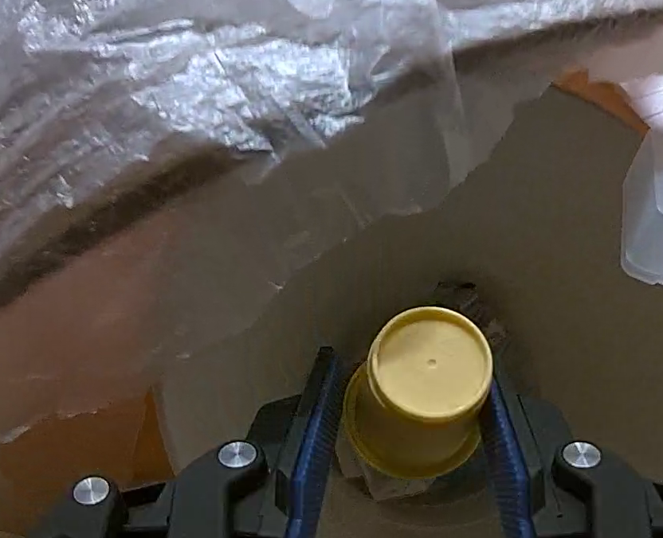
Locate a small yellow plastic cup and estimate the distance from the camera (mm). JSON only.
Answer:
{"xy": [423, 397], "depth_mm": 89}

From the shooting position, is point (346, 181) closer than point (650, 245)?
Yes

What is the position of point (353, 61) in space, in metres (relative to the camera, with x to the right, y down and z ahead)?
(0.003, -0.040, 0.090)

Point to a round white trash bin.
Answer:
(657,380)

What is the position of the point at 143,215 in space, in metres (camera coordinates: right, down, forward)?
(-0.033, -0.009, 0.081)

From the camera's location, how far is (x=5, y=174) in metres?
0.081

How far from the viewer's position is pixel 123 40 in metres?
0.093

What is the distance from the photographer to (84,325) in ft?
0.272

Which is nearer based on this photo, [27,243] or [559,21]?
[27,243]

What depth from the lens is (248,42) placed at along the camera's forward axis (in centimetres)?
9.2

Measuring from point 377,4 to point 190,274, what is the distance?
0.069 m

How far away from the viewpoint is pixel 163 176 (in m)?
0.081

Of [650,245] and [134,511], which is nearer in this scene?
[134,511]

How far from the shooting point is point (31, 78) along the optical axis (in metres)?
0.090

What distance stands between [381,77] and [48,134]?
68mm

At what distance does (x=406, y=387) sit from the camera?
0.090 meters

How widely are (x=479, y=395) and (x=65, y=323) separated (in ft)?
0.260

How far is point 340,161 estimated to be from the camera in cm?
8.7

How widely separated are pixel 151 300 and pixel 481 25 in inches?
3.52
